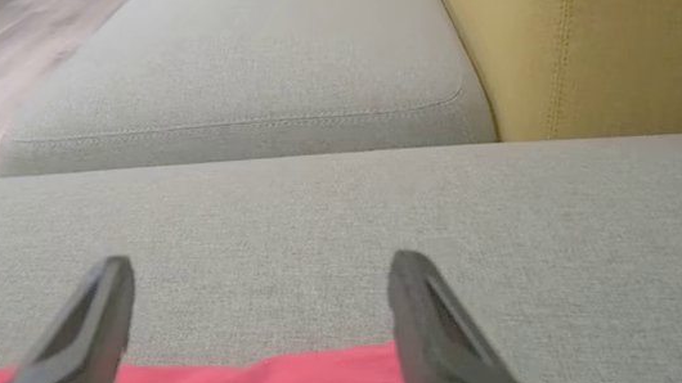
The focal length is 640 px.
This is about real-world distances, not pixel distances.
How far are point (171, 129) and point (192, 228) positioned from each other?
0.293 metres

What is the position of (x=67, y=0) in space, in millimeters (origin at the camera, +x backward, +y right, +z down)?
(-2887, -1290, -908)

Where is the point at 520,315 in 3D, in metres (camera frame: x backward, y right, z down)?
(-0.309, 0.083, 0.059)

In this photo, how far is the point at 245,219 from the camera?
39.9 cm

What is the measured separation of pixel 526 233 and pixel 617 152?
0.455 feet

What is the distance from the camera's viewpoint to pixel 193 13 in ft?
3.009

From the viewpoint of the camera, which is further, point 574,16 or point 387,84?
point 387,84

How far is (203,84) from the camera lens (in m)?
0.698

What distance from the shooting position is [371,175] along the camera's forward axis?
44.7 centimetres

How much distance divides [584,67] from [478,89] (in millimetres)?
145

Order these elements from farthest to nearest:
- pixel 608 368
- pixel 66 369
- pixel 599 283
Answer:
pixel 599 283 → pixel 608 368 → pixel 66 369

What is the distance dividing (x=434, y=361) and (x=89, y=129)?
656 millimetres

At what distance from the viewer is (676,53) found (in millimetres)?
555

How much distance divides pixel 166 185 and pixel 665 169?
0.338m

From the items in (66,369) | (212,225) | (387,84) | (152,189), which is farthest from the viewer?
(387,84)

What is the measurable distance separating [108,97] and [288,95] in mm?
212

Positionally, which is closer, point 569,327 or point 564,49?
point 569,327

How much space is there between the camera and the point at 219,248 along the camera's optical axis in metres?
0.369

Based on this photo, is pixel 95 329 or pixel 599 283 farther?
pixel 599 283

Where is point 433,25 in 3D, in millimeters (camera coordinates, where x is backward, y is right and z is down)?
(-833, 112, -209)

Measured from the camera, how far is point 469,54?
2.630 feet

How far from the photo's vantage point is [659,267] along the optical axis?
0.338 meters

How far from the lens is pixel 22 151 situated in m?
0.672
